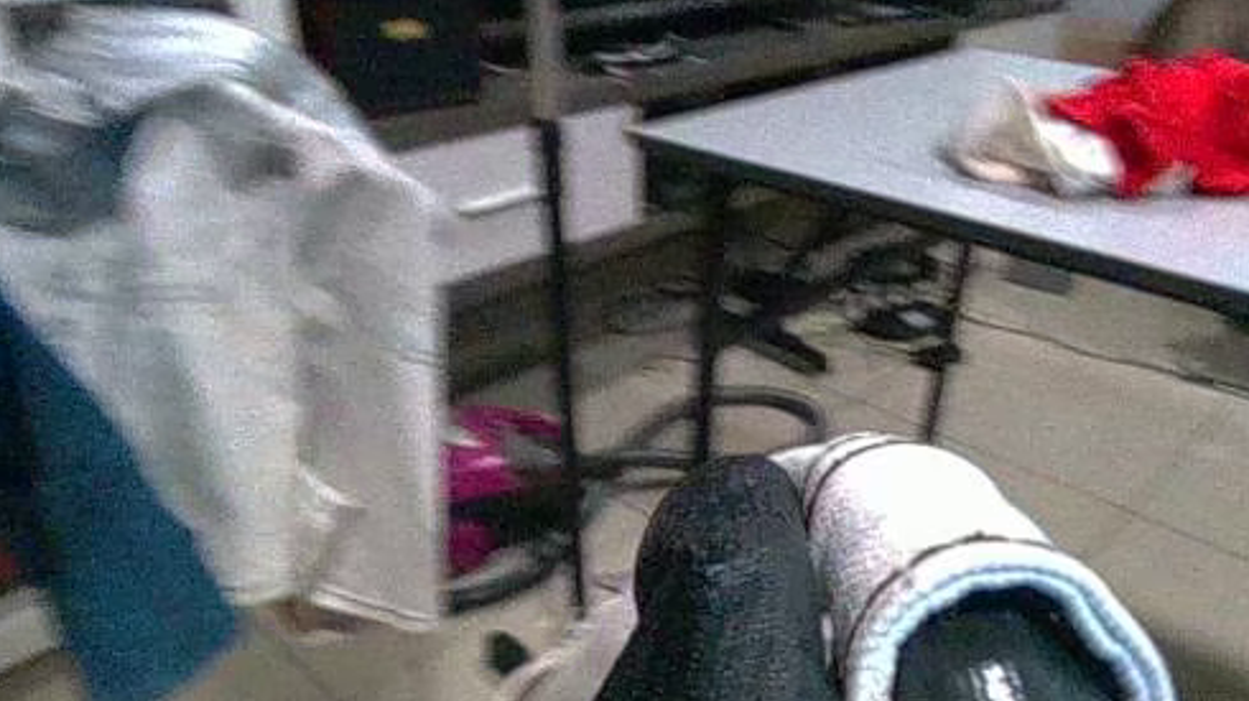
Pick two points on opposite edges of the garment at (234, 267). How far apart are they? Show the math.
Real size ≈ 38.2 cm
Edge pixels: (61, 33), (439, 545)
Apparent size = √((439 − 61)² + (545 − 33)²) = 636 px
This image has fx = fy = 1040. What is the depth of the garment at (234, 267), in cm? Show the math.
Distance = focal length × real size ÷ apparent size = 1040 × 38.2 ÷ 636 = 62.5 cm
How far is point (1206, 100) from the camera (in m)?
0.839
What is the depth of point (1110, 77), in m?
0.857
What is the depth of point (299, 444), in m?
0.703
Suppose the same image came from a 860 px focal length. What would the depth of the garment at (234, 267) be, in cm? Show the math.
Distance = focal length × real size ÷ apparent size = 860 × 38.2 ÷ 636 = 51.7 cm
